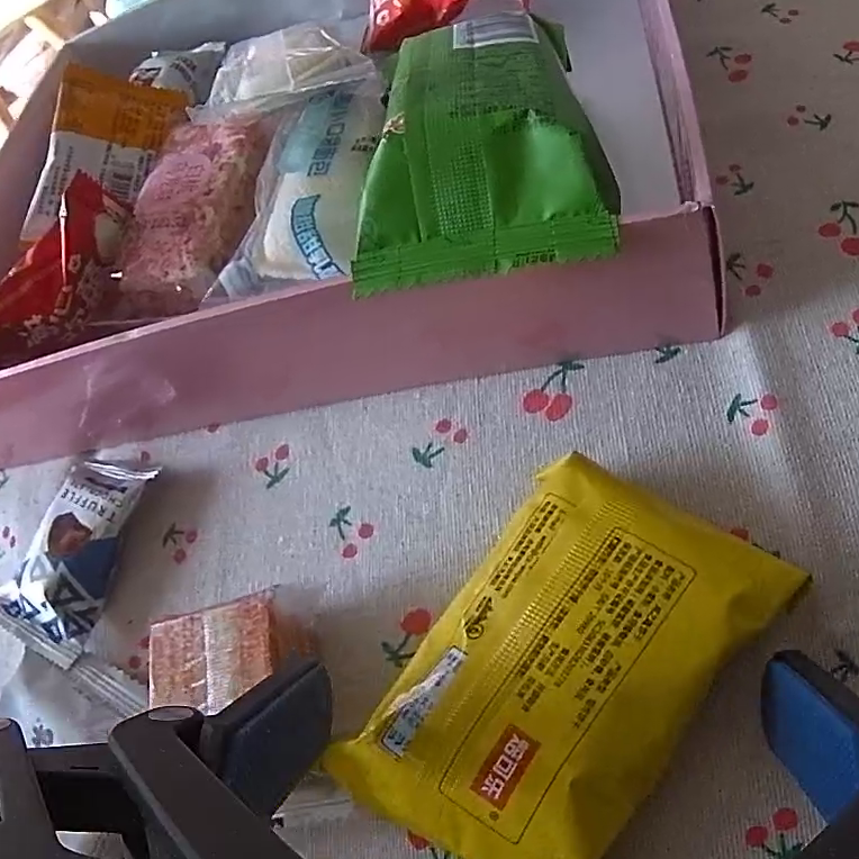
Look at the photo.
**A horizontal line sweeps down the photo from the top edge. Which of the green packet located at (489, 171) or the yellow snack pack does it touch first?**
The green packet

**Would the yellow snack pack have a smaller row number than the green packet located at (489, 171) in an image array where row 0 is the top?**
No

